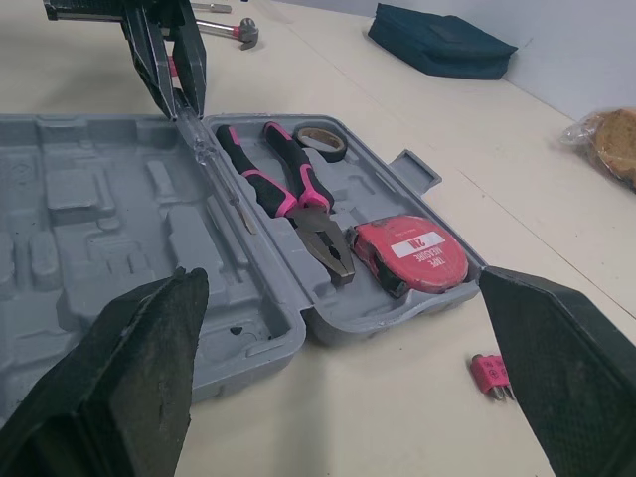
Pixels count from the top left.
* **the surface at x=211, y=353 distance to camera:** 15.9 centimetres
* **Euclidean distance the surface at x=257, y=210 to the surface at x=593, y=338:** 18.1 centimetres
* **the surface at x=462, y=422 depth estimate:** 17.6 centimetres
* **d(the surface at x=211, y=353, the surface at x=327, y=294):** 6.5 centimetres
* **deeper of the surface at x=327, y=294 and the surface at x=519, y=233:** the surface at x=519, y=233
